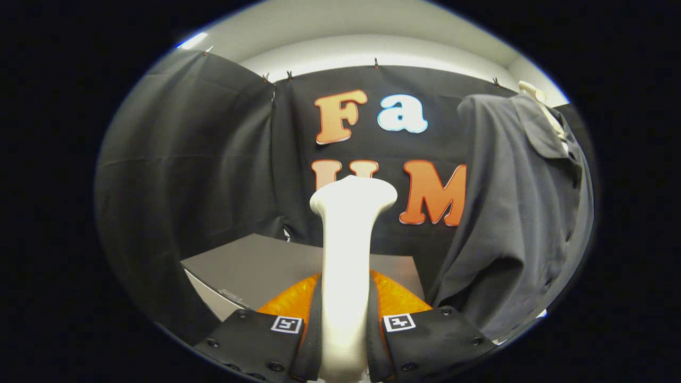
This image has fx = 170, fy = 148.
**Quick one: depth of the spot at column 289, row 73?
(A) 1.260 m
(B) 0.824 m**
(B)

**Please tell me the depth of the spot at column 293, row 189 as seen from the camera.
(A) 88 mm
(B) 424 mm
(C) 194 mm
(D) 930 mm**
(D)

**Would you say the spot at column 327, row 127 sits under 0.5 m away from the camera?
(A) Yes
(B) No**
(B)

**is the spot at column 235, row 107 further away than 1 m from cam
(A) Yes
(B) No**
(B)

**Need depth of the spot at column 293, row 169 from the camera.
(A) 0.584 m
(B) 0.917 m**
(B)

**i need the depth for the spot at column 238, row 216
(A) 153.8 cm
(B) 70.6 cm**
(B)

